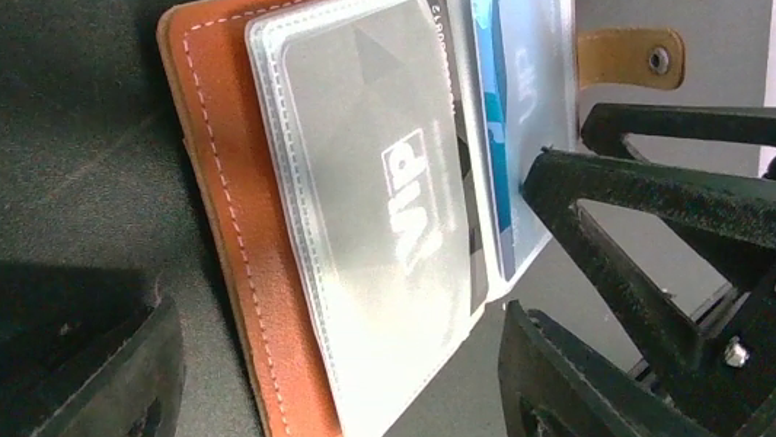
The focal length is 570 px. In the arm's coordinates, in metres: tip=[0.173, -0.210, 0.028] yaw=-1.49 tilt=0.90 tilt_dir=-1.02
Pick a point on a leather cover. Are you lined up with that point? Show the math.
Leather cover: at (201, 41)
Going straight down, the gripper lands at: (266, 307)
Gap right in the image ≈ -0.014 m
Gap up in the image ≈ 0.049 m
Image right, in the arm's axes = (cos(yaw), sin(yaw)) = (cos(-1.49), sin(-1.49)) = (0.081, -0.997)
Image up, in the arm's axes = (-sin(yaw), cos(yaw)) = (0.997, 0.081)
Move = gap right × image right + gap up × image up = -0.014 × (0.081, -0.997) + 0.049 × (0.997, 0.081) = (0.048, 0.018) m
Target = tip + move = (0.173, -0.210) + (0.048, 0.018) = (0.221, -0.192) m
Distance to move = √(0.048² + 0.018²) = 0.051 m
Lined up (within 0.02 m)? 0.051 ≥ 0.02, so no
